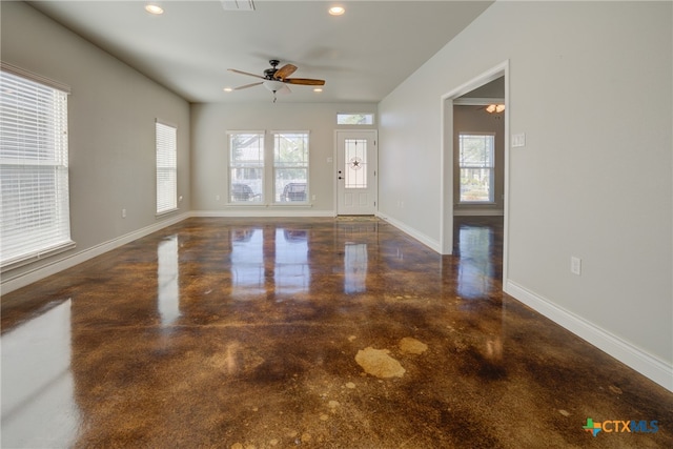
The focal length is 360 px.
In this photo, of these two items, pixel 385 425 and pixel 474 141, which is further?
pixel 474 141

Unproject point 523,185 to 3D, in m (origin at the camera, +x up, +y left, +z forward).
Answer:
(0.33, -1.58, 3.07)

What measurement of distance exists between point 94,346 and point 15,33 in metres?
3.14

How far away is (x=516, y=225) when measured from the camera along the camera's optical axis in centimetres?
318

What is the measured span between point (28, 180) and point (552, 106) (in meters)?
4.73

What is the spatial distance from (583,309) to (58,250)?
16.1 ft

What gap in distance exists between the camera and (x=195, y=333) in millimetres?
2443

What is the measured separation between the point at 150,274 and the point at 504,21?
429cm

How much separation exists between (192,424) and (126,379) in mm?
592

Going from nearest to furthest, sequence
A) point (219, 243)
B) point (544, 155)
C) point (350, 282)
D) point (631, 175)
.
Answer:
point (631, 175) → point (544, 155) → point (350, 282) → point (219, 243)

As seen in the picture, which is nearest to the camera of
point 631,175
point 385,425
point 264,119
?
point 385,425

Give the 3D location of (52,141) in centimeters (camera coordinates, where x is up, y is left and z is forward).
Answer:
(89, 305, 390)

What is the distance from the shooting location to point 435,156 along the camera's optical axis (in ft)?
16.6

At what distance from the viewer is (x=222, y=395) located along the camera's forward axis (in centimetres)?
175

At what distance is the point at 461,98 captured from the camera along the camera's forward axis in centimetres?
579

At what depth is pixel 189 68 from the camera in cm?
585

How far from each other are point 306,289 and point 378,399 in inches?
68.3

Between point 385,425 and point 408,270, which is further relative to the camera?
point 408,270

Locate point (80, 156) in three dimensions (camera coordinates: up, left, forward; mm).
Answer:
(824, 3086, 4391)

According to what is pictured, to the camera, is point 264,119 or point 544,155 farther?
point 264,119

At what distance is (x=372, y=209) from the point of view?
30.2ft

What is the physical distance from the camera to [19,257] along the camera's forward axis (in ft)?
11.2

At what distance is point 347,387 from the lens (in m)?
1.82
